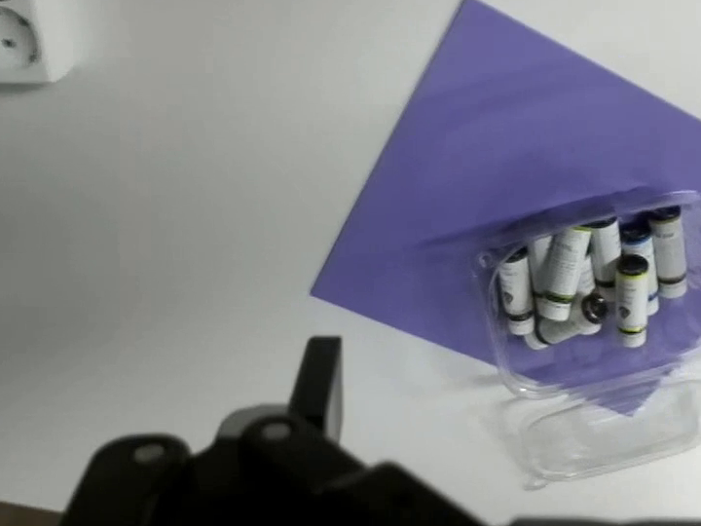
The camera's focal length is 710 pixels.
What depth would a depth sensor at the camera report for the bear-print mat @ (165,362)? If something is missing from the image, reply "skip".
skip

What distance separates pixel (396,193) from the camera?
21.1 in

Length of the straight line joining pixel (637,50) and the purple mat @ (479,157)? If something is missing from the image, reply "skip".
5.0 in

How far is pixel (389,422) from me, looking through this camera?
25.7 in

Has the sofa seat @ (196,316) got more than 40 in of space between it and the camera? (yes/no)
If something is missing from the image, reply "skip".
skip

